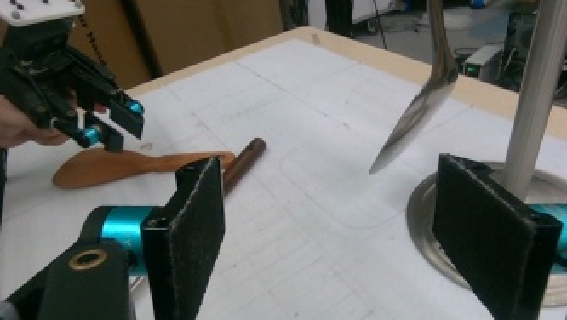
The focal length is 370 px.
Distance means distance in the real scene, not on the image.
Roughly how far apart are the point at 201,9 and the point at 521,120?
6.071 ft

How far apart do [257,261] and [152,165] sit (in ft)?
0.639

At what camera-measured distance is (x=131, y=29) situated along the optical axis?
5.803 ft

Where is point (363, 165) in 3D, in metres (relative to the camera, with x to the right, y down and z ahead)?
(0.080, 0.006, 0.368)

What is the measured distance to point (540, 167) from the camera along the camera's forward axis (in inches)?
12.70

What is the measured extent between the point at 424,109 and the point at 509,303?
20.4 centimetres

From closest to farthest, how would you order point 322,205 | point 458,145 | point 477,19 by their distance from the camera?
1. point 322,205
2. point 458,145
3. point 477,19

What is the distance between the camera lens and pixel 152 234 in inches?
2.71

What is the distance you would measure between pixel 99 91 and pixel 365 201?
27.1cm

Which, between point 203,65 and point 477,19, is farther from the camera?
point 477,19

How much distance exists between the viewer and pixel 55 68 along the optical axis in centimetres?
34.2

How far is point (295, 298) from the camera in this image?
0.263 meters

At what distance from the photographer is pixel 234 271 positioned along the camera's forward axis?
0.957 feet

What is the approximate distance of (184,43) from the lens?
1857 millimetres

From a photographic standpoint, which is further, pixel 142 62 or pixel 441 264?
pixel 142 62

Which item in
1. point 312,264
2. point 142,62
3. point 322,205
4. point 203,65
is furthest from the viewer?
point 142,62

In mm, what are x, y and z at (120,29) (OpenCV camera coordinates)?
(-735, -586, 1684)

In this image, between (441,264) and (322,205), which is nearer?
(441,264)

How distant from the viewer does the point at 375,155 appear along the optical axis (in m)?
0.378

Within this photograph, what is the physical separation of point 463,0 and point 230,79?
276.9 cm

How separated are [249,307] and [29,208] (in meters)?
0.299

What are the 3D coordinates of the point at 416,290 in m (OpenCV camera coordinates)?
(0.092, 0.090, 0.250)

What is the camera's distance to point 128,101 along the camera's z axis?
355 mm
